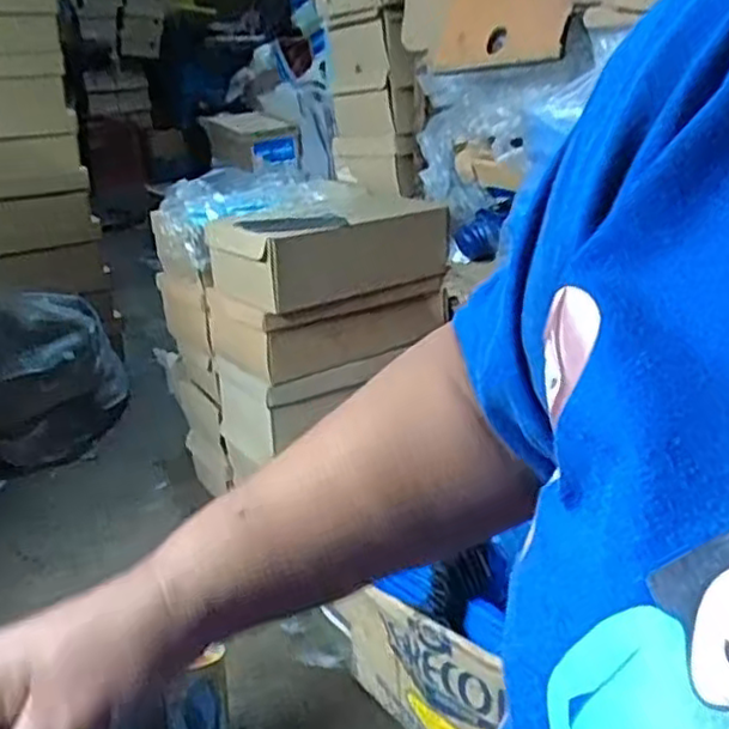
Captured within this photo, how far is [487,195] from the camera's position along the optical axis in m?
1.25

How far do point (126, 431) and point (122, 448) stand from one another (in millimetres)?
51

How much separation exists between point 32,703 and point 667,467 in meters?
0.27

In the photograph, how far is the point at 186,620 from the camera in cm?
33.7

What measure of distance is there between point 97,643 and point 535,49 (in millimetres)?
830

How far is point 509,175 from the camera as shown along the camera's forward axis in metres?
1.06

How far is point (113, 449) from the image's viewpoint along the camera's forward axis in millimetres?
1507

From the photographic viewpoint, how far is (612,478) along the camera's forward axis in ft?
0.60

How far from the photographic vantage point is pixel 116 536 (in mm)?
1261

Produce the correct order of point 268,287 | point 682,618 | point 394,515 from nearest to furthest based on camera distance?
1. point 682,618
2. point 394,515
3. point 268,287

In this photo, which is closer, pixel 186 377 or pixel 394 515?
pixel 394 515

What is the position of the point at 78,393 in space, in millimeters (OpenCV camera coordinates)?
(-554, 56, 1559)

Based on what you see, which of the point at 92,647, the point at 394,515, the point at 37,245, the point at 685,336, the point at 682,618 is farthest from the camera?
the point at 37,245

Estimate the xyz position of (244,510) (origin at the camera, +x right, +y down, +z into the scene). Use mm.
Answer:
(-52, 63, 351)

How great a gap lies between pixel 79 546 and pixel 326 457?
1.00m

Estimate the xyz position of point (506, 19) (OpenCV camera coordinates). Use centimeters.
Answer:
(16.9, -41.0, 96.1)

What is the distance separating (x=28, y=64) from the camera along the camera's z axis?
166.1 centimetres

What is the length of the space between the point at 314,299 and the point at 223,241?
0.14 meters

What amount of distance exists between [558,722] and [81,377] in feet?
4.98

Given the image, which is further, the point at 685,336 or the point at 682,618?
the point at 685,336

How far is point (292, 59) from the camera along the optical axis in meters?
2.45

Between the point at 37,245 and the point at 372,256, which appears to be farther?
the point at 37,245

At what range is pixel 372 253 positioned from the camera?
1121mm
